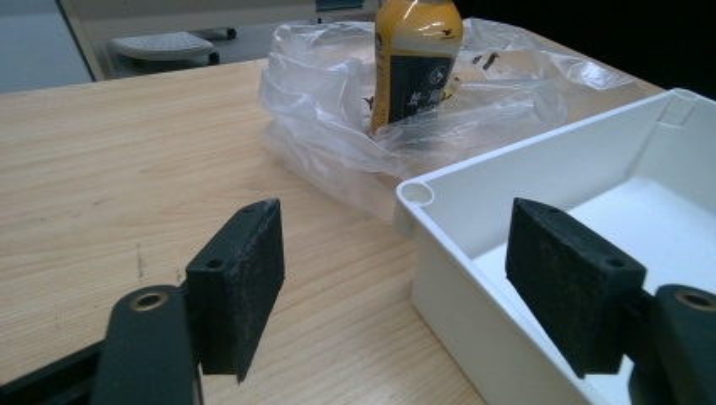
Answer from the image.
| measured distance the bottle at <414, 64> to the surface at <235, 49> | 190.1 centimetres |
| the surface at <264, 301>/the bottle at <414, 64> farther from lens | The bottle at <414, 64> |
| the surface at <19, 56> or the surface at <205, 159> in front | The surface at <205, 159> |
| closest between the surface at <53, 85> and the surface at <274, 21> | The surface at <53, 85> |
| the surface at <230, 137> or the surface at <235, 49> in front | The surface at <230, 137> |
